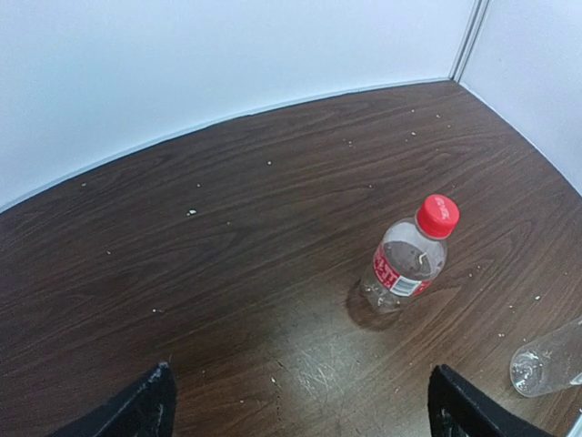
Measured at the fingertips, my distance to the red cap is 165 mm.
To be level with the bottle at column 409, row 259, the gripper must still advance 145 mm.
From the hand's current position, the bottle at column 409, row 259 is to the right.
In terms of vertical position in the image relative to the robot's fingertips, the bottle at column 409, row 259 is further up.
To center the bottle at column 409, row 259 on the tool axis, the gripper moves 88 mm to the right and 36 mm down.
